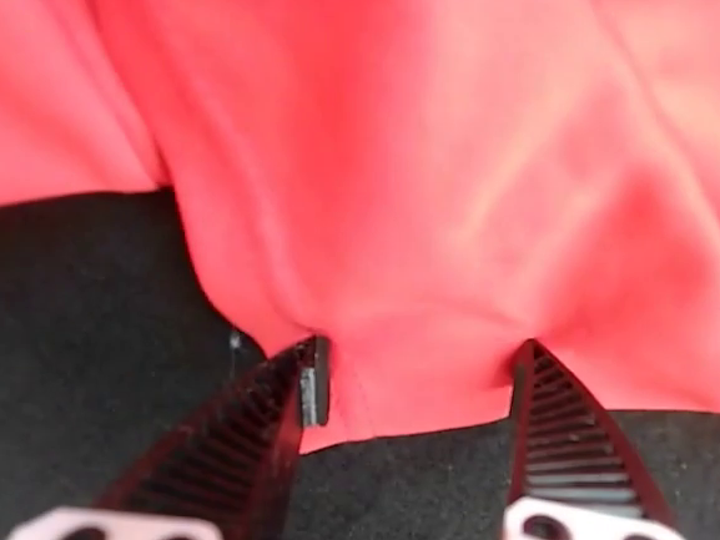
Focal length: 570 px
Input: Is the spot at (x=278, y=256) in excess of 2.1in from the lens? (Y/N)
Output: Y
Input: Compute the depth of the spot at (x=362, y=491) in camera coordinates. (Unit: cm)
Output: 14.9
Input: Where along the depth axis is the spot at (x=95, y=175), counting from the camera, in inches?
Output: 4.4
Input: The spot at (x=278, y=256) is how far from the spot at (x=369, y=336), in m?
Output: 0.027
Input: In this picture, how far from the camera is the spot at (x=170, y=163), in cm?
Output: 11.1
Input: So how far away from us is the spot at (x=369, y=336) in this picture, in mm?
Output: 124
